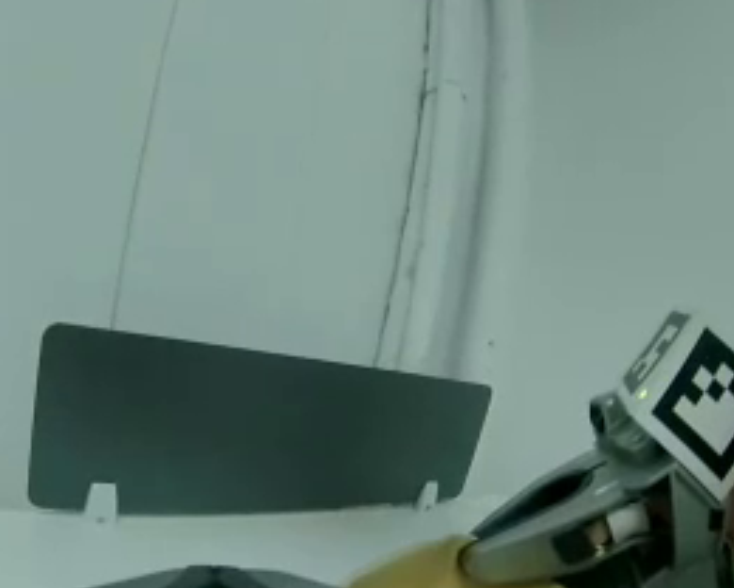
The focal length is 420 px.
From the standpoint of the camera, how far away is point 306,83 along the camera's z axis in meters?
0.73

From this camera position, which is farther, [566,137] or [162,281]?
[566,137]

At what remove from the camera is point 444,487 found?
834mm

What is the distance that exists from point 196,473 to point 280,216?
0.43 meters

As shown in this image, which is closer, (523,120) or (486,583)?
(486,583)

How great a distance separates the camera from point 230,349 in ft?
1.68

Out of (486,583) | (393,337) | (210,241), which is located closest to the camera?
(486,583)

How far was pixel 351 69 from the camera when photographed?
79.0cm

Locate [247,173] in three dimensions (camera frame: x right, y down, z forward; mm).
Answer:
(-180, -195, 656)

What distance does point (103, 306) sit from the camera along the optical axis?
51.2 cm

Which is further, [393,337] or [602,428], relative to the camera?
[393,337]

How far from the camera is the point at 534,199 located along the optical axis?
1026 mm

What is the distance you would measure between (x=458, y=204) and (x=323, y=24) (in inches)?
18.02

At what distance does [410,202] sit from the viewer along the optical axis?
2.858 feet

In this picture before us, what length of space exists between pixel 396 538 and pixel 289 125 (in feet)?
2.29

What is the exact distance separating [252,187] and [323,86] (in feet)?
0.80

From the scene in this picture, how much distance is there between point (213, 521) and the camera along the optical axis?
0.51 meters

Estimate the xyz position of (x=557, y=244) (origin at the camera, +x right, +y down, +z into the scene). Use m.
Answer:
(0.445, -0.118, 1.037)

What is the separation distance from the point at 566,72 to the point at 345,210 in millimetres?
754

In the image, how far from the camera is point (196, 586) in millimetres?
80

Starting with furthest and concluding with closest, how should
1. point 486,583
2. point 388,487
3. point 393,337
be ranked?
point 393,337 → point 388,487 → point 486,583

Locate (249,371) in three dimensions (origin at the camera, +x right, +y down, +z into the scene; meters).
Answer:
(-0.148, 0.100, 0.534)

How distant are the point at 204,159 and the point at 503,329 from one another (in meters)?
0.69
